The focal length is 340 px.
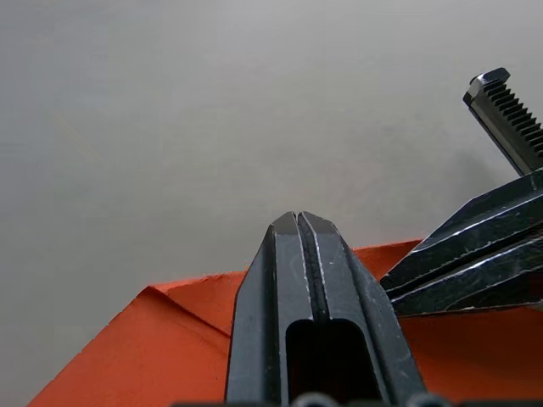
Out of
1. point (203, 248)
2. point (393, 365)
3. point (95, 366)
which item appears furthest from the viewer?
point (203, 248)

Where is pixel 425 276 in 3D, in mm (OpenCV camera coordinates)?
(41, 20, 88)

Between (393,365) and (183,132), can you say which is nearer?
(393,365)

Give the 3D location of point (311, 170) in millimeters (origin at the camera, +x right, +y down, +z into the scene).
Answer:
(16, -13, 133)

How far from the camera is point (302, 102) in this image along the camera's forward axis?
149 mm

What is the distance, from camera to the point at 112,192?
0.371 ft

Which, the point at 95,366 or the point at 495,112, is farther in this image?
the point at 495,112

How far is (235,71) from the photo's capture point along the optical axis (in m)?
0.148

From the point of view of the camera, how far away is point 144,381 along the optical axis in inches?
3.20

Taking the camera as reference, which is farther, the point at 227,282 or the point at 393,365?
the point at 227,282

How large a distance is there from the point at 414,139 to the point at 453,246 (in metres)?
0.076

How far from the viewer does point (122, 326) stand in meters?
0.088

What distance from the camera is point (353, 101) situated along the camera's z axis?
6.09 inches

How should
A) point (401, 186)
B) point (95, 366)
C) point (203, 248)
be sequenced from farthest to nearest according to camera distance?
point (401, 186) → point (203, 248) → point (95, 366)

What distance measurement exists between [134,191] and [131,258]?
0.025 meters

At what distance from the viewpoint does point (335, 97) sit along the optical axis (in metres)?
0.153

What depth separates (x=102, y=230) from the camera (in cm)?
10.6

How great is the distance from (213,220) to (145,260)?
2.5 centimetres

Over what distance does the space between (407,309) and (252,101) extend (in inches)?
3.99

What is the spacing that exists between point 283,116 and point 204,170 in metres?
0.043

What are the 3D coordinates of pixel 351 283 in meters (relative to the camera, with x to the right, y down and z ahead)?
(0.015, 0.015, 0.064)

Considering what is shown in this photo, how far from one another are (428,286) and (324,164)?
6.5 centimetres

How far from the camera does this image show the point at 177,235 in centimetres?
10.8
